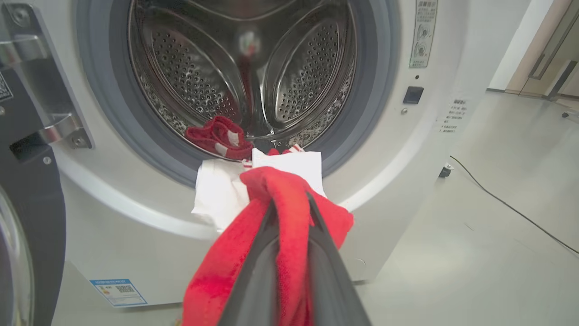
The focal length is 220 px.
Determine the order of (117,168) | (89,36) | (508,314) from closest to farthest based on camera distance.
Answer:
(89,36) → (117,168) → (508,314)

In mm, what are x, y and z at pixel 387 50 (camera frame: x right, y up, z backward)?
(105, 114, -232)

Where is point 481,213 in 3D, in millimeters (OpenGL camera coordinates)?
(712, -207, -794)

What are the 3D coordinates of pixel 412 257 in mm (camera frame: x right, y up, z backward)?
(343, -277, -605)

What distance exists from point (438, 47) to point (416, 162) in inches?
5.84

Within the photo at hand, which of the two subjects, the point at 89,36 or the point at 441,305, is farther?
the point at 441,305

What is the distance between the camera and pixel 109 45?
19.6 centimetres

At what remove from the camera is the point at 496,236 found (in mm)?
704

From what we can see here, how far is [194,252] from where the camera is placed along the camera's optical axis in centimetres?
35.1

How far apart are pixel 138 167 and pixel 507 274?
914 millimetres

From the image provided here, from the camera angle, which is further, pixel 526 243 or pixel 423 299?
pixel 526 243

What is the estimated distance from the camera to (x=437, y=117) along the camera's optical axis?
0.273 meters

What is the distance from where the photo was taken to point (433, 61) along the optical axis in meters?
0.248

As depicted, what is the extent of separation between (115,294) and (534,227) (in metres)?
1.262

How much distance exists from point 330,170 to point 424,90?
0.154 meters

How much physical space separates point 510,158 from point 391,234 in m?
1.356

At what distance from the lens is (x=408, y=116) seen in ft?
0.934

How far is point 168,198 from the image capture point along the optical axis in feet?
1.008

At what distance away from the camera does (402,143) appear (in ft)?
1.006

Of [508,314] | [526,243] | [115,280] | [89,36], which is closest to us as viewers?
[89,36]

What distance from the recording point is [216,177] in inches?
11.54

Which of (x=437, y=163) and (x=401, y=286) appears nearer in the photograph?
(x=437, y=163)

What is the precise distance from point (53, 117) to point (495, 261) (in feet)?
3.258
